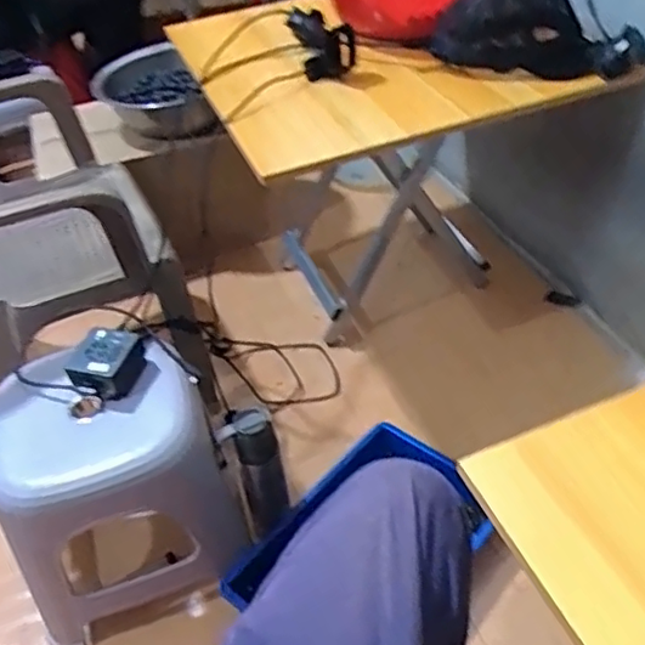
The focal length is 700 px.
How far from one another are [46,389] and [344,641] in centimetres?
50.6

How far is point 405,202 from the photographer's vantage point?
1.143 metres

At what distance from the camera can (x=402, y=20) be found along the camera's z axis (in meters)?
1.110

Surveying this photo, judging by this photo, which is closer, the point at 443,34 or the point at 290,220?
the point at 443,34

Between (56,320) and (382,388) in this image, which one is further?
(382,388)

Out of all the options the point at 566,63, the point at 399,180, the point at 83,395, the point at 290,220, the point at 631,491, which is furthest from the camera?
the point at 290,220

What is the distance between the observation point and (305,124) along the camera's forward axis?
3.311 ft

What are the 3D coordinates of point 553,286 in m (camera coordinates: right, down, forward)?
(0.441, -0.070, 1.332)

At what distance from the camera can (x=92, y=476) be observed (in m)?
0.796

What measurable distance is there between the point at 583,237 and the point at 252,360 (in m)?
0.634

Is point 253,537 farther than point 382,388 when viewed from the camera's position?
No

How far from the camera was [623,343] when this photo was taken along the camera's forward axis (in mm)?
1234

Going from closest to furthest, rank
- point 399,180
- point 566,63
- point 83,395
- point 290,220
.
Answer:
1. point 83,395
2. point 566,63
3. point 399,180
4. point 290,220

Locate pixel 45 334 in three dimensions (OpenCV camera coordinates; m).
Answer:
(-0.397, 0.017, 1.002)

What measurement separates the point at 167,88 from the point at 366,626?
1.135m

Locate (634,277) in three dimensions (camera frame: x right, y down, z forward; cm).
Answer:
(52.8, -7.6, 117.7)

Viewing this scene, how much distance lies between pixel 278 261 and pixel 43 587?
2.665 ft

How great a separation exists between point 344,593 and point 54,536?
39.8 cm

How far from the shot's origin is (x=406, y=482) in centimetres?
59.4

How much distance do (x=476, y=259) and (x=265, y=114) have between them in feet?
1.715

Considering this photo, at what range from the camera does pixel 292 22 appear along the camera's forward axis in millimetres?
1098

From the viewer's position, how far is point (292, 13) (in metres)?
1.093

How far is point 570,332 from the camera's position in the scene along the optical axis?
129.6cm
